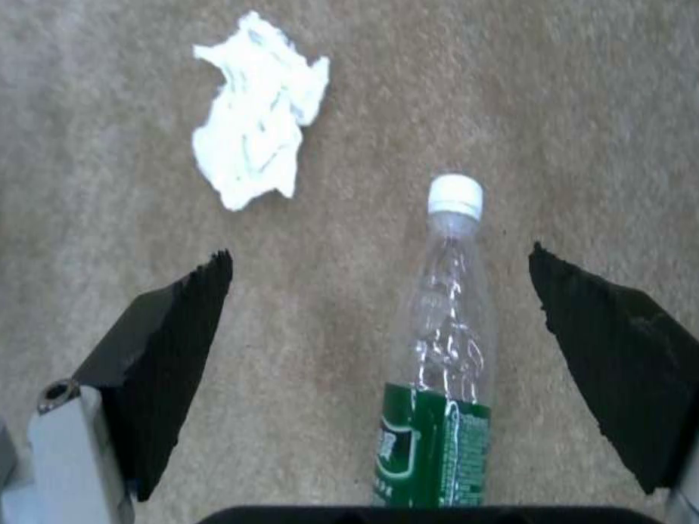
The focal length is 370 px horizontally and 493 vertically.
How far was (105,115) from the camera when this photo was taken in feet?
1.026

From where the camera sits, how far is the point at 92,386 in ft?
0.231

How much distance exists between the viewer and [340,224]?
0.257m

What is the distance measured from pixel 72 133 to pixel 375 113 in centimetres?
26.2

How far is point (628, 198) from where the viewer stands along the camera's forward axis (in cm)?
22.2

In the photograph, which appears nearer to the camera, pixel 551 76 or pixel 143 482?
pixel 143 482

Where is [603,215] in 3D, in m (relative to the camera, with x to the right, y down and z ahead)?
(0.156, -0.022, 0.223)

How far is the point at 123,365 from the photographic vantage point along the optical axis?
75 millimetres

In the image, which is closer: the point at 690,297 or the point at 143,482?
the point at 143,482

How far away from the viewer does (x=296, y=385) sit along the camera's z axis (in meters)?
0.248

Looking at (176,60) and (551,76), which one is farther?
(176,60)

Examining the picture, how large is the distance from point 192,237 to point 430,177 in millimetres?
179

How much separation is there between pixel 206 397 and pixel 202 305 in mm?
178

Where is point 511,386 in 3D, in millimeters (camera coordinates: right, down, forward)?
(98, 57, 222)

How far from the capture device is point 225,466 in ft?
0.823

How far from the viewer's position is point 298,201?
10.47 inches

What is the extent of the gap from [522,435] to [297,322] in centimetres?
15.1

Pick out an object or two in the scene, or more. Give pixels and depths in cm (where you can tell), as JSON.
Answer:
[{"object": "clear bottle", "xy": [445, 358]}, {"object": "paper", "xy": [254, 137], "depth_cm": 25.9}]
